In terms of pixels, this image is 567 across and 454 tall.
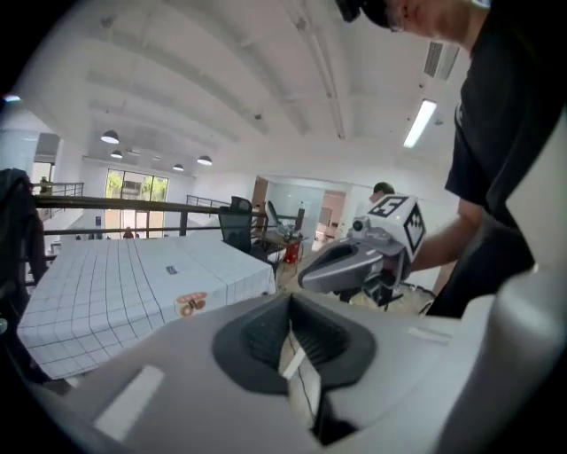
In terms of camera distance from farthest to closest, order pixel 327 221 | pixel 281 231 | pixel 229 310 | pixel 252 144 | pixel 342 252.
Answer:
pixel 327 221 > pixel 252 144 > pixel 281 231 > pixel 342 252 > pixel 229 310

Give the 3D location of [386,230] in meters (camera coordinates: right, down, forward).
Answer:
(0.133, 0.004, 0.154)

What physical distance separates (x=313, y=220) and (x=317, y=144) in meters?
2.618

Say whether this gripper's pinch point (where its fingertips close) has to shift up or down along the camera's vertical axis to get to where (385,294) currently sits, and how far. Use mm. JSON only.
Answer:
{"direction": "down", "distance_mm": 45}

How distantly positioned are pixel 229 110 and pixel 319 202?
162.85 inches

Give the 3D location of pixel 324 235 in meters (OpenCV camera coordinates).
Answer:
(1.541, 0.353, 5.334)

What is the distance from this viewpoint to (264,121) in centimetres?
314.5

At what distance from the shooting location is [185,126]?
10.050 ft

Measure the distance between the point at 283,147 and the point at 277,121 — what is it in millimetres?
795

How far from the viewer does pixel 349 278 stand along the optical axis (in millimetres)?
136

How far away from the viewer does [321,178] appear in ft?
10.610

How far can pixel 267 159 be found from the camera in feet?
12.816

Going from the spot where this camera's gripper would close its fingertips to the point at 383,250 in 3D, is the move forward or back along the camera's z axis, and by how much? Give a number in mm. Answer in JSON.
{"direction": "forward", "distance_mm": 29}

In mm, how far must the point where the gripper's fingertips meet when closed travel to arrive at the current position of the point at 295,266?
2762

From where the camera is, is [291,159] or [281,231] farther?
[291,159]

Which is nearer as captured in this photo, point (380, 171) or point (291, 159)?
point (380, 171)

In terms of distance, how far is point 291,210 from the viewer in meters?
5.286

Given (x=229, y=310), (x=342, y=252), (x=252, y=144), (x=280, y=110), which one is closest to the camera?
(x=229, y=310)

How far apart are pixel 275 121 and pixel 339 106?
186.4 cm

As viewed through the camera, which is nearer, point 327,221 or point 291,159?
point 291,159

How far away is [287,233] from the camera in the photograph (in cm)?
203.1

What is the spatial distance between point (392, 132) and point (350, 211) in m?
2.163

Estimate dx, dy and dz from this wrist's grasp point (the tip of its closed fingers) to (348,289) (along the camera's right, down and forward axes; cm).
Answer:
(6.5, 2.1, 3.2)

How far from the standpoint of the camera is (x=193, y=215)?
482.2 centimetres

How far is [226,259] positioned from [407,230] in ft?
2.924

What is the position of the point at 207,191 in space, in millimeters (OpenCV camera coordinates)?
(-3400, -1498, 5155)

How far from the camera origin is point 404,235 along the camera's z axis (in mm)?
127
